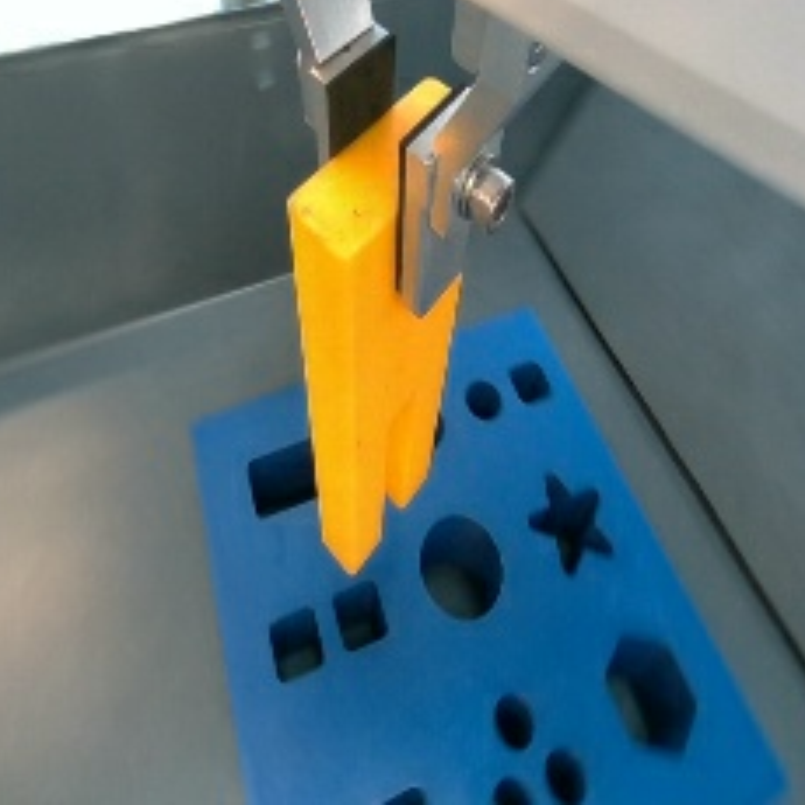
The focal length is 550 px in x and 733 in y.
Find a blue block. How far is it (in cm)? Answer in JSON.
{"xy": [523, 631], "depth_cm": 26.9}
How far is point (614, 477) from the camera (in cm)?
31.3
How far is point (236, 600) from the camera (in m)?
0.27
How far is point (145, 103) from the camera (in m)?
0.35
